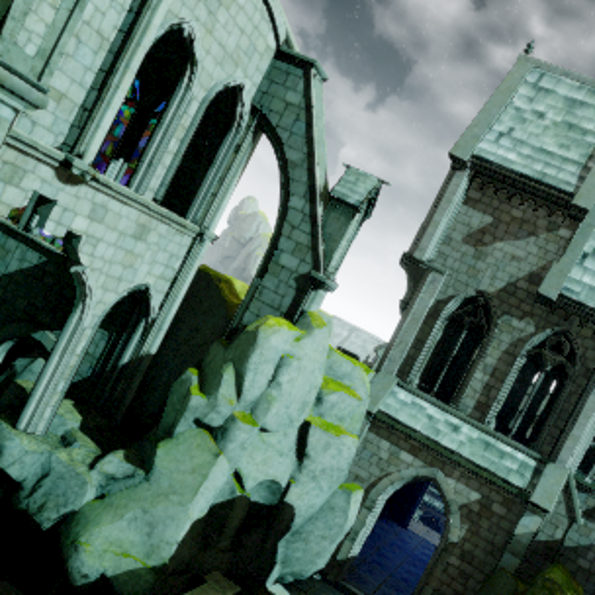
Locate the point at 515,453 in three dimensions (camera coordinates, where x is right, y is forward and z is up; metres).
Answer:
(7.64, 20.73, -5.45)

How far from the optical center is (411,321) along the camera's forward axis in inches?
903

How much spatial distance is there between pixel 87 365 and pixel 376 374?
9967 millimetres

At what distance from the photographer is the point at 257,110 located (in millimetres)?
20912

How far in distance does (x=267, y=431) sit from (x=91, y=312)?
5.98m

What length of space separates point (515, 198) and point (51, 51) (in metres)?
17.7

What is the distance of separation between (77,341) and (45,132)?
5939mm

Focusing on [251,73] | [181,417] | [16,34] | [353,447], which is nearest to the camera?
[16,34]

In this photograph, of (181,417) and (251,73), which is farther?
(251,73)

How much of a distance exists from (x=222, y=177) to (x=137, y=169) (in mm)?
3317

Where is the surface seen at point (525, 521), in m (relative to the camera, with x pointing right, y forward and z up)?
(7.57, 19.47, -7.44)

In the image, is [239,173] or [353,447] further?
[239,173]

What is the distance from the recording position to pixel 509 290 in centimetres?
2207

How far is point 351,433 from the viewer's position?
67.0 feet

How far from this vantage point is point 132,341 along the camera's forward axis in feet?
68.9

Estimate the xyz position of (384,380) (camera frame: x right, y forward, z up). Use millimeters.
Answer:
(3279, 22733, -3116)

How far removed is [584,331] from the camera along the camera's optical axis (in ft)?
68.4

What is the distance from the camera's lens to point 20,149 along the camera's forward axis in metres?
14.7

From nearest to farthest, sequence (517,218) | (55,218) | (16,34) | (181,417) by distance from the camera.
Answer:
(16,34) < (55,218) < (181,417) < (517,218)

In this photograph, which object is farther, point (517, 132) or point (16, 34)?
point (517, 132)

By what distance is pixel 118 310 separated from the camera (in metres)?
21.7

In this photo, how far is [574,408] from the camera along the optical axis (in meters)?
20.4

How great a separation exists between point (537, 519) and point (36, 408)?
15731 mm
